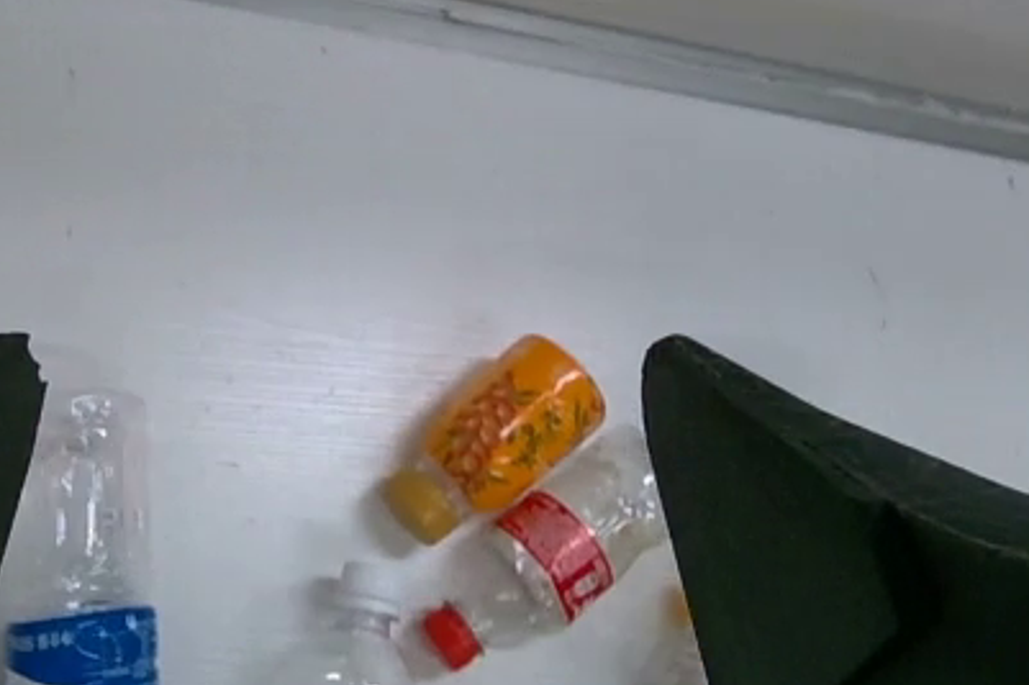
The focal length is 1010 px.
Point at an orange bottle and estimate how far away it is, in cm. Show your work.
Pixel: (519, 416)
Edges: (399, 520), (579, 364)
Size in pixels = sqrt((579 - 399)^2 + (520 - 364)^2) = 238 px
Actual size ≈ 12.1 cm
Depth = focal length * actual size / size in pixels = 1010 * 12.1 / 238 = 51.3 cm
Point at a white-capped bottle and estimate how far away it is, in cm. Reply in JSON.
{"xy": [80, 647], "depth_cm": 41.0}
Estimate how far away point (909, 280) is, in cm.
69.5
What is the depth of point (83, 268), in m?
0.522
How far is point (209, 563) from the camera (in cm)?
49.2
